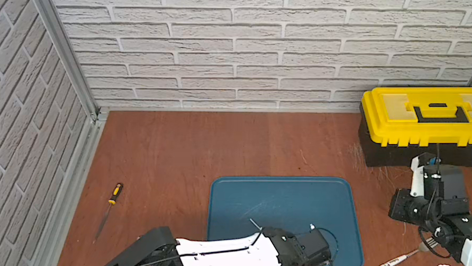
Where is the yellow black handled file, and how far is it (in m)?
(116, 192), 1.031 m
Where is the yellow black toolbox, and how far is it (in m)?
(398, 125), 0.972 m
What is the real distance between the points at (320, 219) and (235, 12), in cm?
58.1
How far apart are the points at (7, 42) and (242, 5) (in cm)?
54.9
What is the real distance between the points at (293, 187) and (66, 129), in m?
0.676
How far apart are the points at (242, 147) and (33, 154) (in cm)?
54.8
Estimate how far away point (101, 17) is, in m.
1.015
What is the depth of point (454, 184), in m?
0.651
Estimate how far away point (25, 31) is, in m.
0.907
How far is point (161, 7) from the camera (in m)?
0.992
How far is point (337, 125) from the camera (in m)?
1.204
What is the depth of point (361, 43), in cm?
107.7
